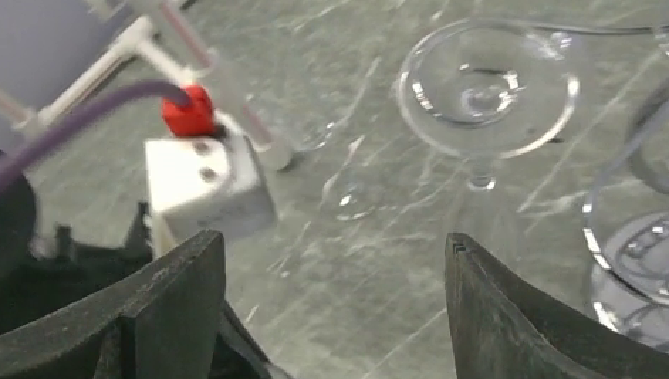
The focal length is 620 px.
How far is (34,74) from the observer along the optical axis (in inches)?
36.39

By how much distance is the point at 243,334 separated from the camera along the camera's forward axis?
349mm

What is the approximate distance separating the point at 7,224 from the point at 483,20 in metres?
0.611

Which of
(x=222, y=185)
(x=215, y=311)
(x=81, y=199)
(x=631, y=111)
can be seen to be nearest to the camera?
(x=215, y=311)

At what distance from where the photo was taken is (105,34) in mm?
994

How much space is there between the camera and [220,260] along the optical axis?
145 millimetres

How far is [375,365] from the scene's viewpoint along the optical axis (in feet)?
1.835

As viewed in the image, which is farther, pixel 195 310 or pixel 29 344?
pixel 195 310

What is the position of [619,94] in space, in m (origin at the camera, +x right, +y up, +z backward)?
(0.284, 0.095, -0.598)

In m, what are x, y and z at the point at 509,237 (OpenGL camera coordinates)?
(0.163, -0.045, -0.570)

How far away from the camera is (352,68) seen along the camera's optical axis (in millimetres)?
746

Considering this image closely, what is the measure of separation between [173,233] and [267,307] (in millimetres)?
392

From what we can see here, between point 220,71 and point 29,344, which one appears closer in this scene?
point 29,344

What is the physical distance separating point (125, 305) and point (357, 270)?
0.520m

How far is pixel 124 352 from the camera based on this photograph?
3.43 inches

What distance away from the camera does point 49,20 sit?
0.917m

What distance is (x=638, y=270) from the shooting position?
49.6 cm

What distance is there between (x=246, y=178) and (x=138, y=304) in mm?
157

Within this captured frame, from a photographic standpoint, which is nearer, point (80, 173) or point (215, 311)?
point (215, 311)

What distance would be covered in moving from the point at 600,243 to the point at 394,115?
0.857 feet

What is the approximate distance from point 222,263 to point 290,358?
0.465 meters

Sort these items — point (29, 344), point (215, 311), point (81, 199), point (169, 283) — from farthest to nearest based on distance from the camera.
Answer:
point (81, 199) > point (215, 311) > point (169, 283) > point (29, 344)

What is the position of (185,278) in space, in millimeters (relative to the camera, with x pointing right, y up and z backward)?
(-28, -16, -116)
